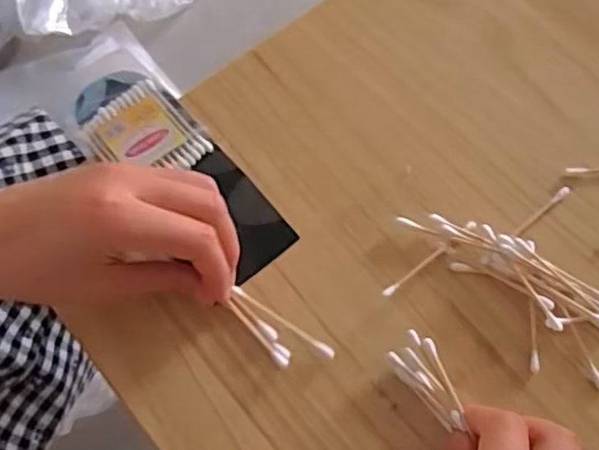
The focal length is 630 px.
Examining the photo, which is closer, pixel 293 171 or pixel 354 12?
pixel 293 171

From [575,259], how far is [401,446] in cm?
13.5

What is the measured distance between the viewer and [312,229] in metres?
0.354

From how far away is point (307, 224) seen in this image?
0.356m

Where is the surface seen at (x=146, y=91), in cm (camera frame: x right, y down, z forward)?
(-8.8, -8.0, 40.7)

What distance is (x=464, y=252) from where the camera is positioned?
327mm

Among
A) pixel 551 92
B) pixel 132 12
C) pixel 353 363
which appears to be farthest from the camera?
pixel 132 12

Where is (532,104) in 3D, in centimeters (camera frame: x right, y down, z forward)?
(14.1, -7.2, 36.3)

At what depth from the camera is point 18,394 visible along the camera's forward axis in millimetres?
466

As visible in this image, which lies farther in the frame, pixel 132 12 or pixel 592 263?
pixel 132 12

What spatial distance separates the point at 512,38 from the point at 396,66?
0.255 feet

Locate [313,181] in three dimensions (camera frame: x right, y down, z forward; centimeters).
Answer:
(1.0, -2.4, 36.6)

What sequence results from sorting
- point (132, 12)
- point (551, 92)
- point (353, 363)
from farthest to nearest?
point (132, 12) → point (551, 92) → point (353, 363)

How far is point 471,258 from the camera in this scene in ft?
1.066

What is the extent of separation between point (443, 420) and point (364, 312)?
69mm

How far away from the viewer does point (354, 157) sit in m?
0.368

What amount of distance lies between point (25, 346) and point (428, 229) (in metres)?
0.295

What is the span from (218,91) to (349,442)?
22.5cm

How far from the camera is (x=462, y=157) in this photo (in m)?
0.356

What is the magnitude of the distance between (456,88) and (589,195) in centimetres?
10.4

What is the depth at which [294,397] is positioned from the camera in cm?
31.6

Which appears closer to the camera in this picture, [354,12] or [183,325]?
[183,325]

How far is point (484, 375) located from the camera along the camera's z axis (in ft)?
0.992
